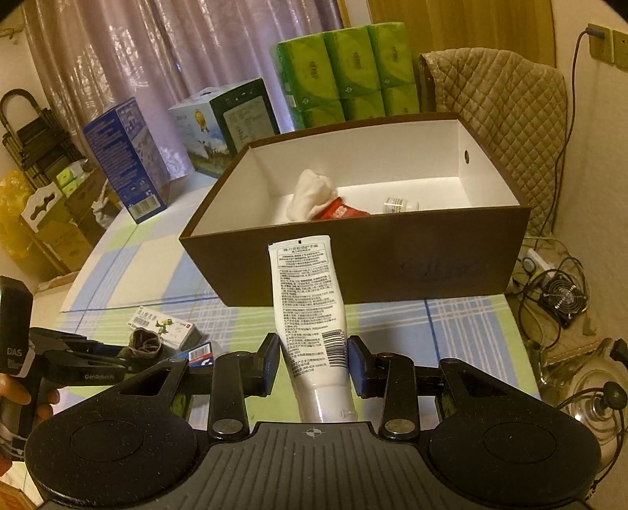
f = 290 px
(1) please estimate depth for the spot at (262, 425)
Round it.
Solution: 6 cm
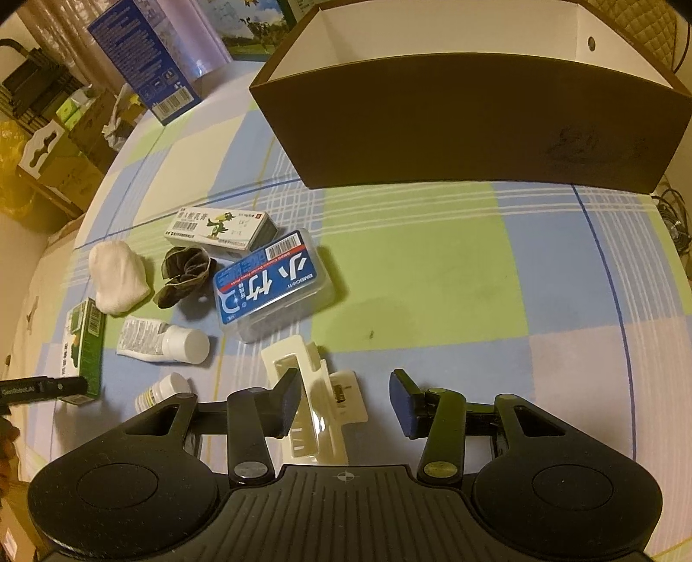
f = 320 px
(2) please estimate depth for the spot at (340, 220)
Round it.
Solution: 27 cm
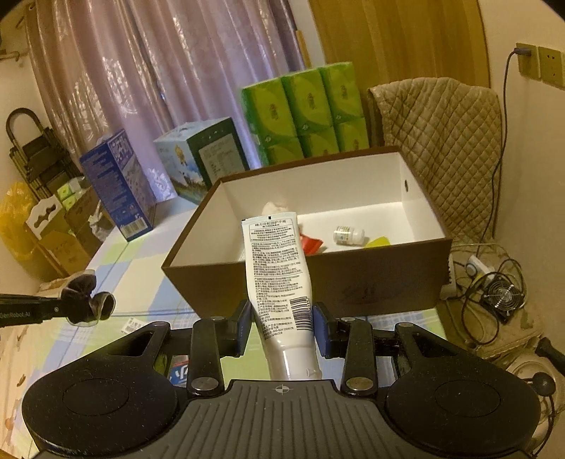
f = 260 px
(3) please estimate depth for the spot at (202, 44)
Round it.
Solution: 110 cm
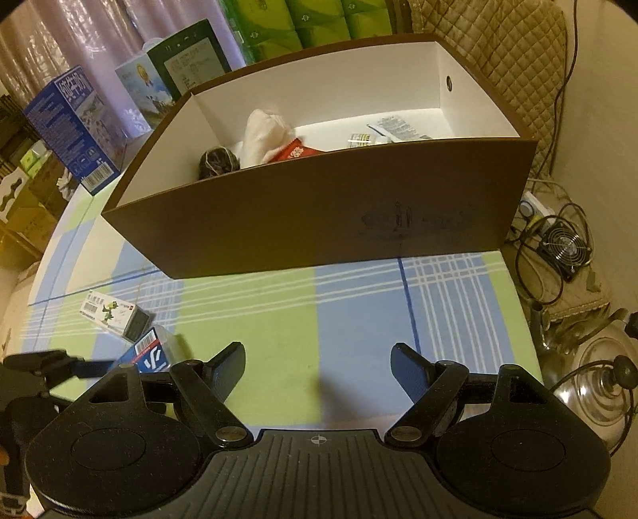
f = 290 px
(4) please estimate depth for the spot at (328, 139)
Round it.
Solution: 36 cm
